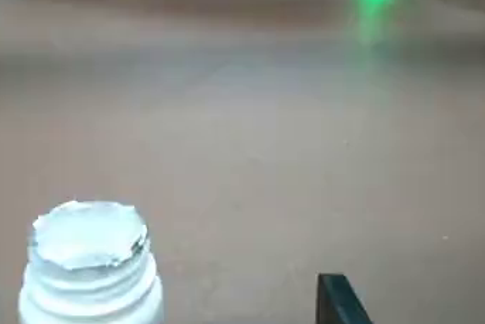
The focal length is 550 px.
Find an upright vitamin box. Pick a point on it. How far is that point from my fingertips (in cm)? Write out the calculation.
Where the fingertips would meet: pixel (158, 280), depth ≈ 15.6 cm
Upright vitamin box: pixel (89, 314), depth ≈ 11.7 cm
Forward = object depth − fingertip depth = 11.7 − 15.6 = -3.9 cm
Right of the fingertips ≈ -1.3 cm
Down from the fingertips ≈ -0.5 cm
Total distance = √(forward² + right² + down²) = √((-3.9)² + (-1.3)² + (-0.5)²) = 4.1 cm
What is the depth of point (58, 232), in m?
0.125
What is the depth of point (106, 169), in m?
0.267
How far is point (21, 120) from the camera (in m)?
0.318
